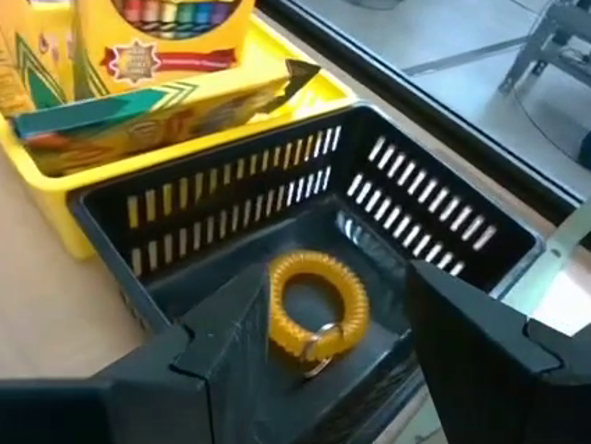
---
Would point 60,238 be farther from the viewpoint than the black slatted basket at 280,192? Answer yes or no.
no

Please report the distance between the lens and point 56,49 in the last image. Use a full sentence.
Looking through the camera, point 56,49 in the last image is about 209 mm away.

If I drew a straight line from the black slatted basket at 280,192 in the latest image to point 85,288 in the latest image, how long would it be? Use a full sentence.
Taking depth into account, the black slatted basket at 280,192 in the latest image and point 85,288 in the latest image are 93 mm apart.

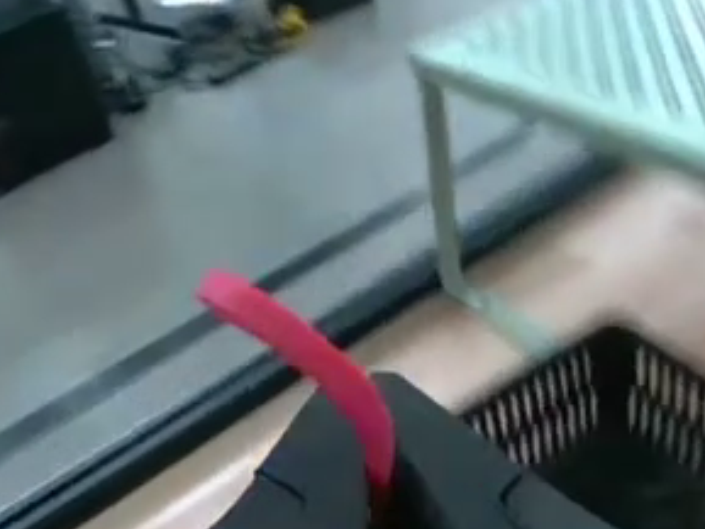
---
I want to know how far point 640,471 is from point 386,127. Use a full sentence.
The direct distance between point 640,471 and point 386,127 works out to 2157 mm.

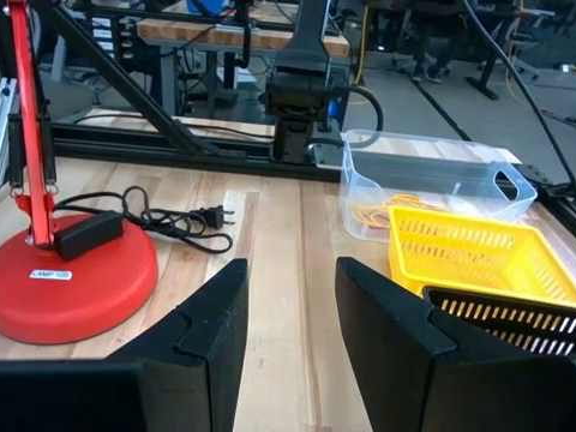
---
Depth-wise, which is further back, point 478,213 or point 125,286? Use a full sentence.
Comparing point 478,213 with point 125,286, the object at greater depth is point 478,213.

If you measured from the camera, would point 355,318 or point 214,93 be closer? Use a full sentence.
Of point 355,318 and point 214,93, the camera is closer to point 355,318.

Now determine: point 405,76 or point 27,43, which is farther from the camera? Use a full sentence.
Comparing point 405,76 with point 27,43, the object at greater depth is point 405,76.

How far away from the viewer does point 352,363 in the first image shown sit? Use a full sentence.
Looking through the camera, point 352,363 in the first image shown is about 186 mm away.

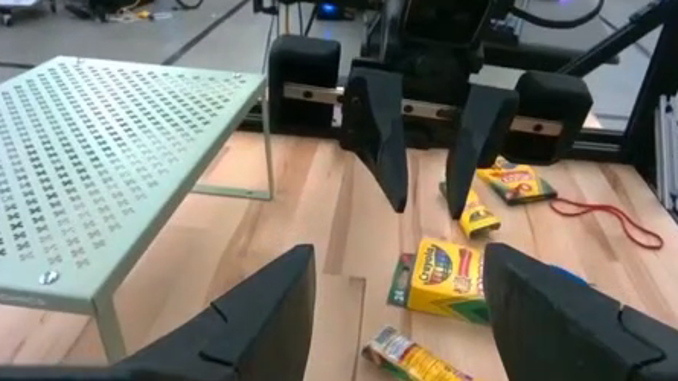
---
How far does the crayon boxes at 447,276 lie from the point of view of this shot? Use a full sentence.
The z-distance from the camera to the crayon boxes at 447,276 is 447 mm.

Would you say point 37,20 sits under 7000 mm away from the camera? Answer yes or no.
yes

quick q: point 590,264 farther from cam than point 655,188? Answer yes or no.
no

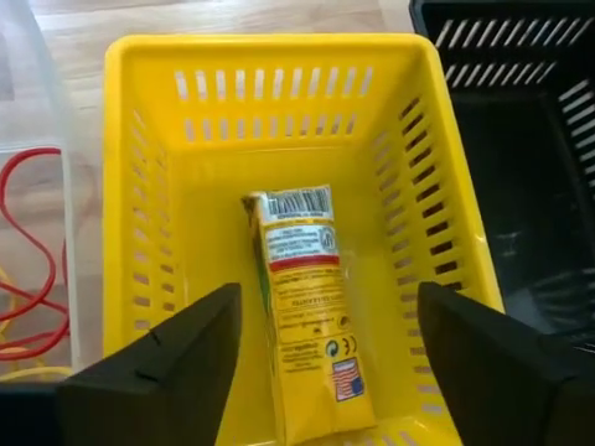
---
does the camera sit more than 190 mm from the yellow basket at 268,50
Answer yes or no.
no

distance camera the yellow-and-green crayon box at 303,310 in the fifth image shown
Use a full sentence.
The distance from the camera to the yellow-and-green crayon box at 303,310 in the fifth image shown is 148 mm.

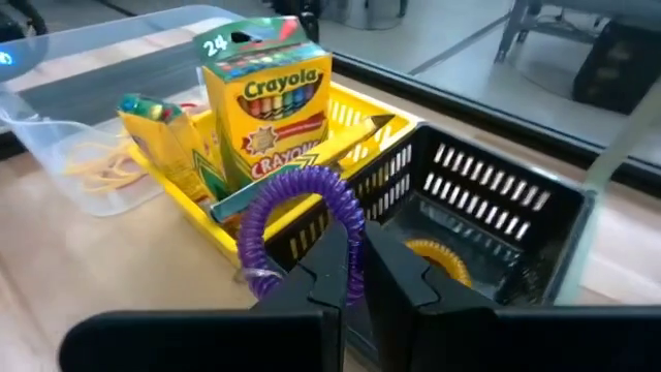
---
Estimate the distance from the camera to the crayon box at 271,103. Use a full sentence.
The distance from the camera to the crayon box at 271,103 is 195 mm.

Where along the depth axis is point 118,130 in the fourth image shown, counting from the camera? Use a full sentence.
The distance between the camera and point 118,130 in the fourth image shown comes out to 394 mm.

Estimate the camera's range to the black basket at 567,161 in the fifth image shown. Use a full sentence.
The distance between the camera and the black basket at 567,161 in the fifth image shown comes out to 203 mm.

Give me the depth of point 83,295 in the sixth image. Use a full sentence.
Point 83,295 in the sixth image appears at a camera distance of 187 mm.

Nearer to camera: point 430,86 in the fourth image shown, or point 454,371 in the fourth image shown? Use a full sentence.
Point 430,86 in the fourth image shown and point 454,371 in the fourth image shown differ in depth, and the closer of them is point 430,86 in the fourth image shown.

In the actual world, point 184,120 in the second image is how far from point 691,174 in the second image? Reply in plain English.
Straight-line distance, point 184,120 in the second image to point 691,174 in the second image: 2629 mm.

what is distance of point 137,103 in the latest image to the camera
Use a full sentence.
In camera coordinates, point 137,103 in the latest image has a depth of 161 mm.

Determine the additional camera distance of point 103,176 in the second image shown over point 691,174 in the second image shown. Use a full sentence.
The distance from the camera to point 103,176 in the second image shown minus the distance to point 691,174 in the second image shown comes out to 2252 mm.

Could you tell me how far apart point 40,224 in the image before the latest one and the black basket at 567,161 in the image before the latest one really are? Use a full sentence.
A straight line from point 40,224 in the image before the latest one to the black basket at 567,161 in the image before the latest one would be 246 mm long.

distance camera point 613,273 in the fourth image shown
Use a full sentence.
Point 613,273 in the fourth image shown has a depth from the camera of 491 mm.

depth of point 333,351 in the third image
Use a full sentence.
The depth at point 333,351 in the third image is 328 mm.

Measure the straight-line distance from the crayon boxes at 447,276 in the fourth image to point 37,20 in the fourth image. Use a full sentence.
The straight-line distance between the crayon boxes at 447,276 in the fourth image and point 37,20 in the fourth image is 4574 mm.

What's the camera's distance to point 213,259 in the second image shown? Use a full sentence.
The camera sees point 213,259 in the second image shown at a depth of 2049 mm.

